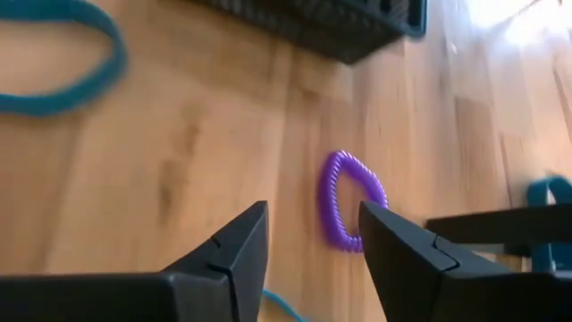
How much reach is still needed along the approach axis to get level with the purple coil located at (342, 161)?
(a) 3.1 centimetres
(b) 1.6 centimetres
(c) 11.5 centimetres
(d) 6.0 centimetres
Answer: (d) 6.0 centimetres
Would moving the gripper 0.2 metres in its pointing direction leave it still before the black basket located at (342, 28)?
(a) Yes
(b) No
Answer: (b) No
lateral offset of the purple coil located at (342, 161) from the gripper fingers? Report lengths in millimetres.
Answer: Right by 19 millimetres.
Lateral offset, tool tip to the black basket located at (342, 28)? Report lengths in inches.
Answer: Right by 0.6 inches.
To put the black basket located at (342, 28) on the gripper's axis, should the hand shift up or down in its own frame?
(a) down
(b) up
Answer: (b) up
